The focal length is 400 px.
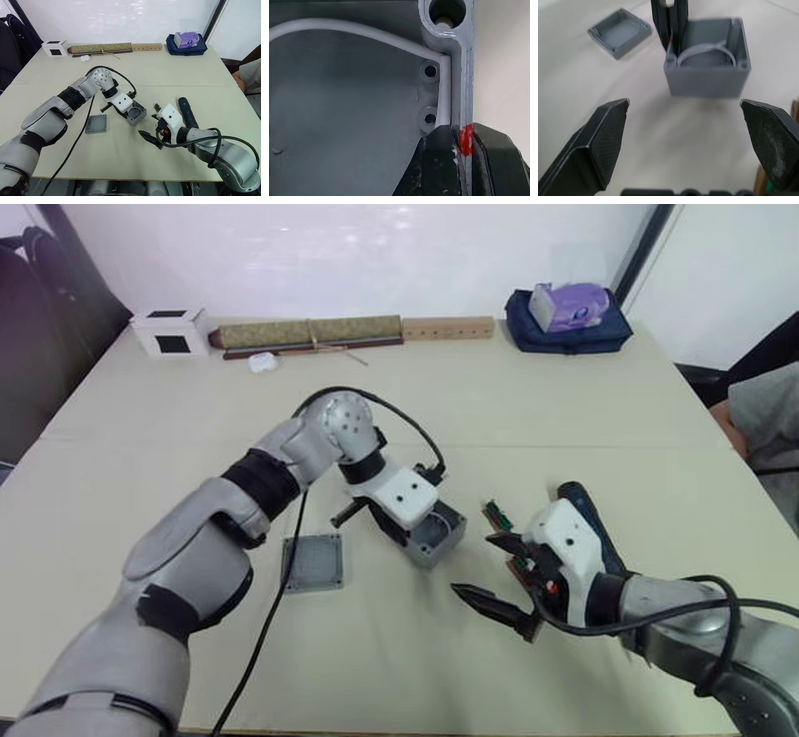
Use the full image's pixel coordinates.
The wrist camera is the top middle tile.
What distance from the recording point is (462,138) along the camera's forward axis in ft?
0.283

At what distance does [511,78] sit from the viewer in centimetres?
12.7

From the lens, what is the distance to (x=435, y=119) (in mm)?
124

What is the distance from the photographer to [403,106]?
12.7cm

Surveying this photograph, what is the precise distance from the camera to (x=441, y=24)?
9.9cm

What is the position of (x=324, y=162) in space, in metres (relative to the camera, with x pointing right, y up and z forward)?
(-0.025, -0.021, 0.132)

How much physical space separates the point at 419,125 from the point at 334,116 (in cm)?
2.8

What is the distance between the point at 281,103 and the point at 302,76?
0.011m

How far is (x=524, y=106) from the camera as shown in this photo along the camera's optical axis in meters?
0.127

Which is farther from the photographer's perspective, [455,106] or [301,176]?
[301,176]

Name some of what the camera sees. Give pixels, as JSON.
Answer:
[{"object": "whitish ring", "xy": [290, 157]}]

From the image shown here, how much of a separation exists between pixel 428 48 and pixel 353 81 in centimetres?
2.8

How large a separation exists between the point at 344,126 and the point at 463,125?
2.12 inches

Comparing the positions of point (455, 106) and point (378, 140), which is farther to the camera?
point (378, 140)

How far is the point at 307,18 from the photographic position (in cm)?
12.3

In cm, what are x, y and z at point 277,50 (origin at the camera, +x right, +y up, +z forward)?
(-3.9, 1.5, 12.9)

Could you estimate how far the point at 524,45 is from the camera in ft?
0.421

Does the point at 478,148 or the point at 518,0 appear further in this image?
the point at 518,0
